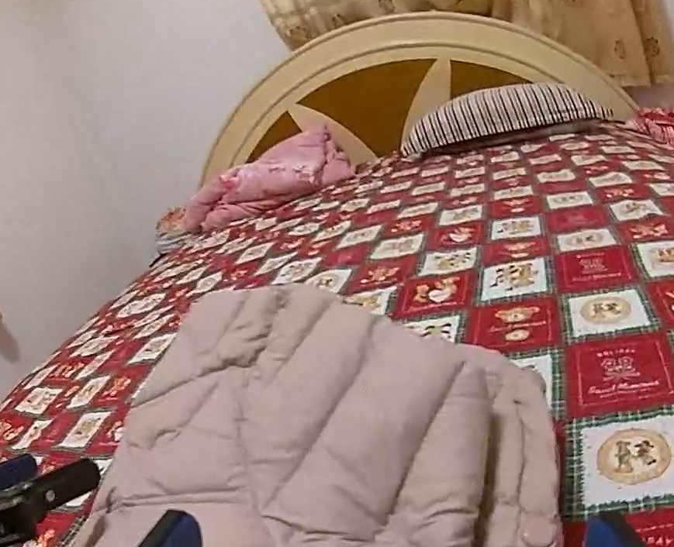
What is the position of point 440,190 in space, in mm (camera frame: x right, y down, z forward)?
(223, -188, 1030)

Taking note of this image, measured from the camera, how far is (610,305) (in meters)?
0.408

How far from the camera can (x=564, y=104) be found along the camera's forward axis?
123.3cm

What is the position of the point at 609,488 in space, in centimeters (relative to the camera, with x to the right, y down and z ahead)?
(16.4, 12.3, 23.0)

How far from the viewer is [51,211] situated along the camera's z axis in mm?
1975

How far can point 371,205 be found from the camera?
1.096 meters

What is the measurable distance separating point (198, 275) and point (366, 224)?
1.403ft

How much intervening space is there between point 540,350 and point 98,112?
2.497 meters

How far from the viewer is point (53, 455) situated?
1.760ft

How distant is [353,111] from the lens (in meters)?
1.789

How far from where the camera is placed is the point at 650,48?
51.98 inches

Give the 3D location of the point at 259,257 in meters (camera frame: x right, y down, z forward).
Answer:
(-0.165, -0.037, 1.012)

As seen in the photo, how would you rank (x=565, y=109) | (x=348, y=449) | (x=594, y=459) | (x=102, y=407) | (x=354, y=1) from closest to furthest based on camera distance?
(x=348, y=449), (x=594, y=459), (x=102, y=407), (x=565, y=109), (x=354, y=1)

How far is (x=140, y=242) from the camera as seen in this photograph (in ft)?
7.940

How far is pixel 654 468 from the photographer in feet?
0.746

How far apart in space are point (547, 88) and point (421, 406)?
140.3 cm

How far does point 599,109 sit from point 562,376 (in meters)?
1.186

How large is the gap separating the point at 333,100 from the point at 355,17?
0.363m

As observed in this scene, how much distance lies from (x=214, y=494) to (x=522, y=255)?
1.657 feet

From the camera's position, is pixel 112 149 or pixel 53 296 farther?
pixel 112 149

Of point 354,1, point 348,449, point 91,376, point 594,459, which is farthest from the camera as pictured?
point 354,1

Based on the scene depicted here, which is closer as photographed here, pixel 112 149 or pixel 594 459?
pixel 594 459
